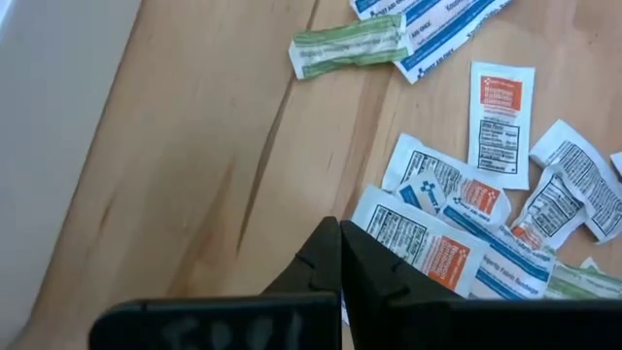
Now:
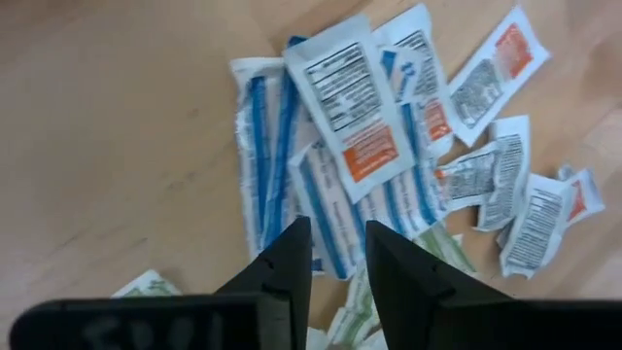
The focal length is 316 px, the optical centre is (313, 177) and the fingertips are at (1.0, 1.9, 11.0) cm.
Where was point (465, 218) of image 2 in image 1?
[579, 240]
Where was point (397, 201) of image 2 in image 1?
[500, 279]
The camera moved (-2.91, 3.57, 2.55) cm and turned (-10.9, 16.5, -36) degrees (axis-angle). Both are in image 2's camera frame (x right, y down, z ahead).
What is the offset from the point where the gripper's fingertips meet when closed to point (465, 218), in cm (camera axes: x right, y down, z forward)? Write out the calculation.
Match in image 1: (579, 240)
Lens distortion: small
With the camera's turn undone = (579, 240) rotated by (10.9, -16.5, 36) degrees = (396, 269)
Disparity in x = 396 - 465 = -69 px
Pixels from centre = 396 - 313 = 83 px
Depth = (focal length * move right - pixels from centre * move ahead) / disparity = (316 * (-2.91) - 83 * 2.55) / (-69) = (-919.56 - 211.65) / (-69) = -1131.21 / (-69) = 16.4 cm
Right of the camera = (x - centre x) * depth / focal length = (465 - 313) * 16.4 / 316 = 7.9 cm
Down from the camera = (y - centre y) * depth / focal length = (218 - 177) * 16.4 / 316 = 2.1 cm
Offset = (right, down, depth) - fingertips = (7.9, 2.1, 16.4) - (1.0, 1.9, 11.0) = (6.9, 0.2, 5.4) cm
If I closed now, would that point be between the fingertips? no
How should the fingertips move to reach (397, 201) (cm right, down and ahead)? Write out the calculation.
Match in image 1: (500, 279)
Lens distortion: small
With the camera's turn undone = (500, 279) rotated by (10.9, -16.5, 36) degrees = (328, 264)
Disparity in x = 328 - 397 = -69 px
Pixels from centre = 328 - 313 = 15 px
Depth = (focal length * move right - pixels from centre * move ahead) / disparity = (316 * (-2.91) - 15 * 2.55) / (-69) = (-919.56 - 38.25) / (-69) = -957.81 / (-69) = 13.9 cm
Right of the camera = (x - centre x) * depth / focal length = (397 - 313) * 13.9 / 316 = 3.7 cm
Down from the camera = (y - centre y) * depth / focal length = (201 - 177) * 13.9 / 316 = 1.1 cm
Offset = (right, down, depth) - fingertips = (3.7, 1.1, 13.9) - (1.0, 1.9, 11.0) = (2.7, -0.8, 2.9) cm
If I closed now, would that point be between the fingertips? no
